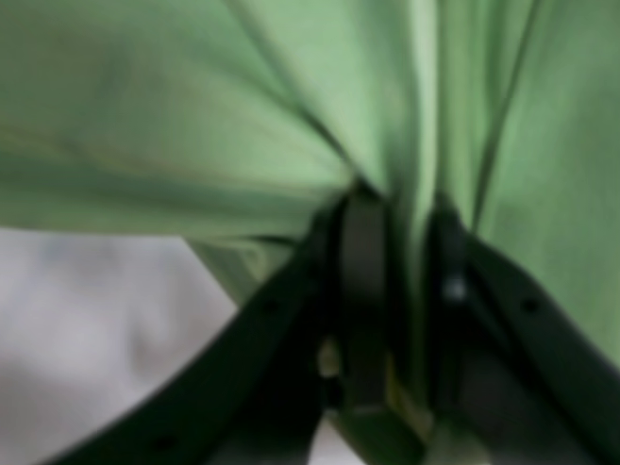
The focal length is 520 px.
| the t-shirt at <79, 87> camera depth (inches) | 5.5 |
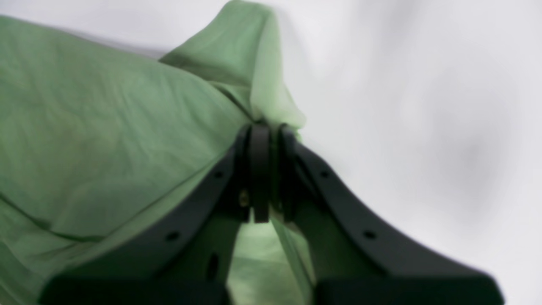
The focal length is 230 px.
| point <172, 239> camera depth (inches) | 2.4 |
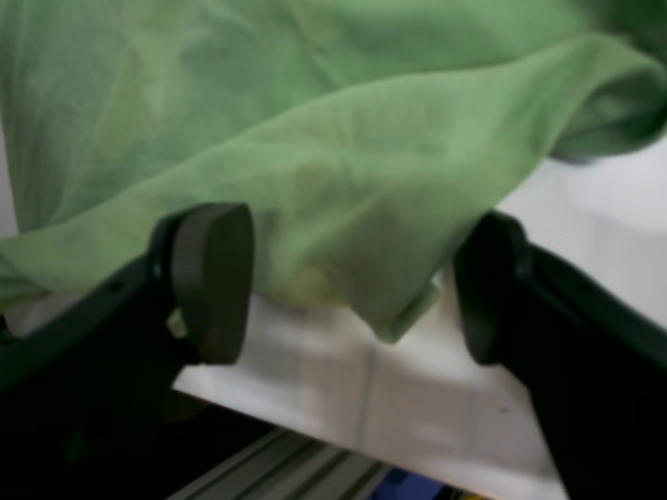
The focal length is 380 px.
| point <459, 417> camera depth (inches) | 6.2 |
